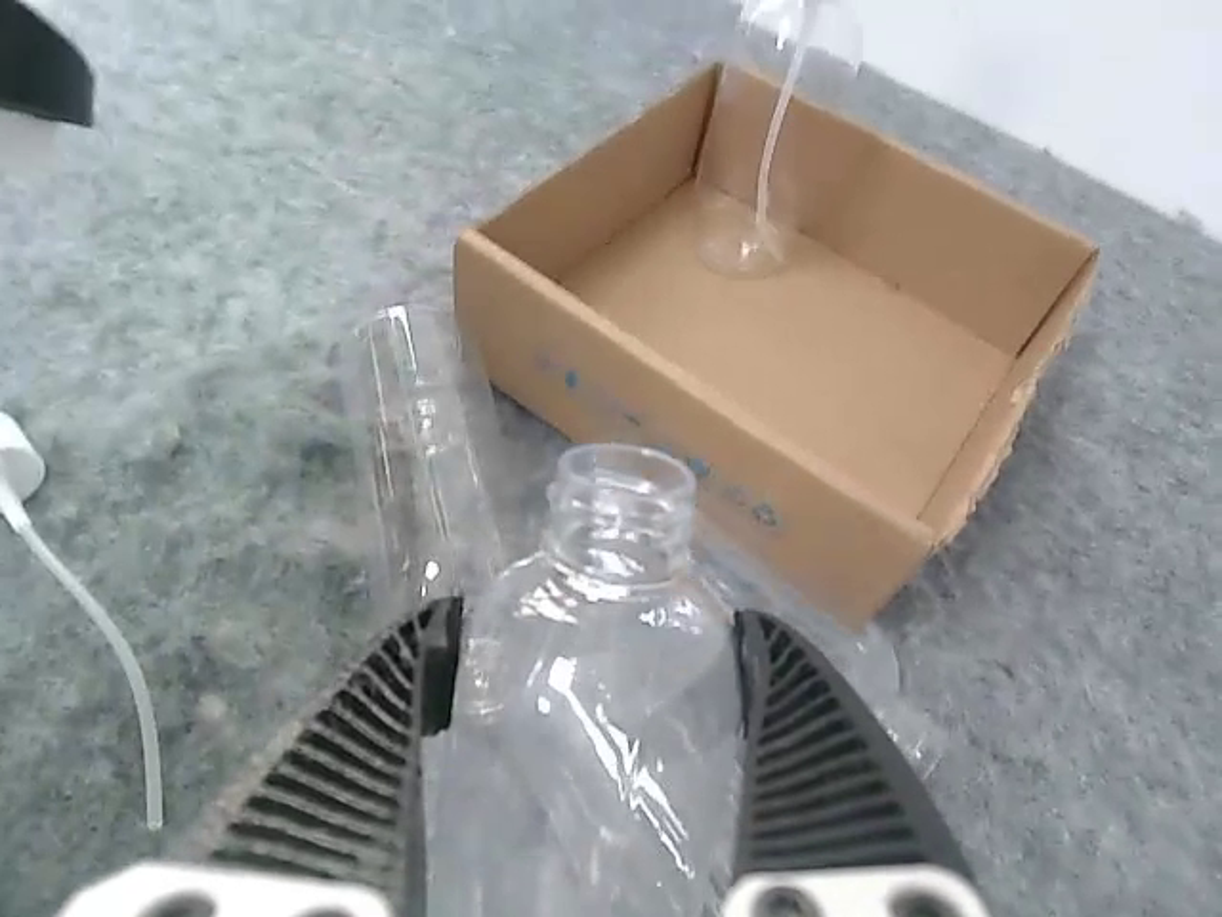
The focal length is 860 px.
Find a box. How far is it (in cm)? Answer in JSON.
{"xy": [659, 411], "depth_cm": 28.3}
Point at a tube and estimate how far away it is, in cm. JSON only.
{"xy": [104, 625], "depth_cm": 24.2}
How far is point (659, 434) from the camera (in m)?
0.291
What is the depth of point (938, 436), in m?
0.365
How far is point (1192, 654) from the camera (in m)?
0.321
